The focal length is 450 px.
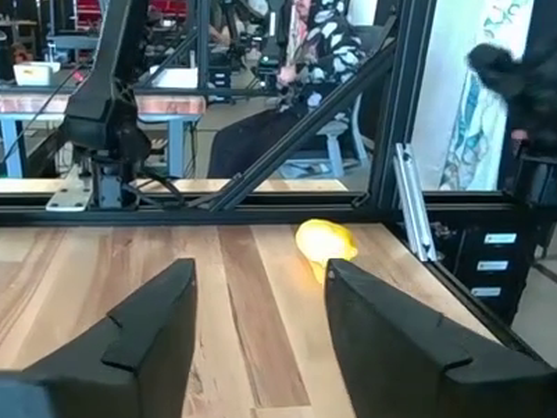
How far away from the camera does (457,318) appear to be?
0.427 m

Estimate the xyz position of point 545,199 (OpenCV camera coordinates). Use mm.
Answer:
(358, -13, 651)

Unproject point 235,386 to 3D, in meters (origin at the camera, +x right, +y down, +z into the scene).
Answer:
(-0.032, 0.127, 0.321)

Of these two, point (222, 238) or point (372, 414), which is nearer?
point (372, 414)

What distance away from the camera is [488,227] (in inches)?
25.16

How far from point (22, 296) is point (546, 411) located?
43.9 centimetres

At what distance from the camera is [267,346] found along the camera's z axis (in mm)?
365

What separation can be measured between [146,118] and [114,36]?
1068mm

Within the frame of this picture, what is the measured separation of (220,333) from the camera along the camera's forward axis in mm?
373

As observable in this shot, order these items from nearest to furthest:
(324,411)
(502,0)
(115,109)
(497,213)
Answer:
(324,411) → (115,109) → (497,213) → (502,0)

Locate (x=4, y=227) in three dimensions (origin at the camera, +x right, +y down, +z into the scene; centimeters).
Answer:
(-33.5, 2.2, 51.4)

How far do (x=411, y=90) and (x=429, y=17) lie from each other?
0.082 meters

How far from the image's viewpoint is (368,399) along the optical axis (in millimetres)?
84

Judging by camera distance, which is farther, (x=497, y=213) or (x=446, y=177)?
(x=446, y=177)

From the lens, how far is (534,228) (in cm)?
65.7

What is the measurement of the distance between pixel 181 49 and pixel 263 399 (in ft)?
5.171

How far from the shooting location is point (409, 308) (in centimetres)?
8.0

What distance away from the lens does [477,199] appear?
665mm

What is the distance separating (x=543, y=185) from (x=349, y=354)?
25.68 inches

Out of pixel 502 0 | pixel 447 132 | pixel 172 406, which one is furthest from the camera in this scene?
pixel 447 132

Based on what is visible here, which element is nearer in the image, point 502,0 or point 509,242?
point 509,242

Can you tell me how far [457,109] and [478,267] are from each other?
238.0cm

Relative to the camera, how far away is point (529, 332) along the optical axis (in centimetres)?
179.0
